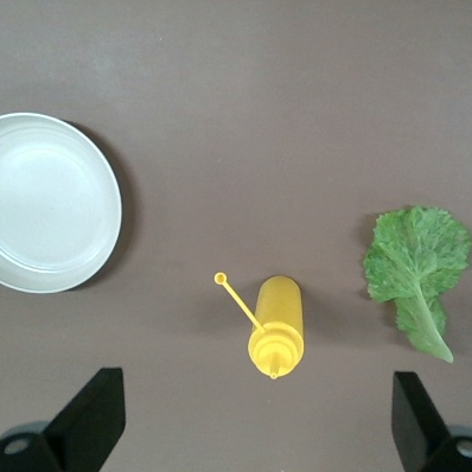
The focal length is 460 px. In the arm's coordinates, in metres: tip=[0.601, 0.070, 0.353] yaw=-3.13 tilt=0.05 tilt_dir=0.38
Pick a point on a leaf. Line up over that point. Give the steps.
Leaf: at (416, 256)
Spot straight below the gripper: (293, 225)
Error right in the image ≈ 0.134 m
Error up in the image ≈ -0.032 m
Image right, in the arm's axes = (cos(yaw), sin(yaw)) = (cos(-3.13), sin(-3.13)) = (-1.000, -0.012)
Image up, in the arm's axes = (-sin(yaw), cos(yaw)) = (0.012, -1.000)
Move = error right × image right + error up × image up = 0.134 × (-1.000, -0.012) + (-0.032) × (0.012, -1.000) = (-0.134, 0.030) m
Goal = tip + move = (0.601, 0.070) + (-0.134, 0.030) = (0.467, 0.100) m
Length of the move = √((-0.134)² + 0.030²) = 0.137 m
Lined up to begin with (within 0.02 m)? 0.137 ≥ 0.02, so no
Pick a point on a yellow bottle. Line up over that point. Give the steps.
Yellow bottle: at (278, 345)
Spot straight below the gripper: (293, 225)
Error right in the image ≈ -0.009 m
Error up in the image ≈ -0.077 m
Image right, in the arm's axes = (cos(yaw), sin(yaw)) = (cos(-3.13), sin(-3.13)) = (-1.000, -0.012)
Image up, in the arm's axes = (-sin(yaw), cos(yaw)) = (0.012, -1.000)
Move = error right × image right + error up × image up = -0.009 × (-1.000, -0.012) + (-0.077) × (0.012, -1.000) = (0.008, 0.077) m
Goal = tip + move = (0.601, 0.070) + (0.008, 0.077) = (0.609, 0.147) m
Length of the move = √(0.008² + 0.077²) = 0.077 m
Lined up to begin with (within 0.02 m)? 0.077 ≥ 0.02, so no
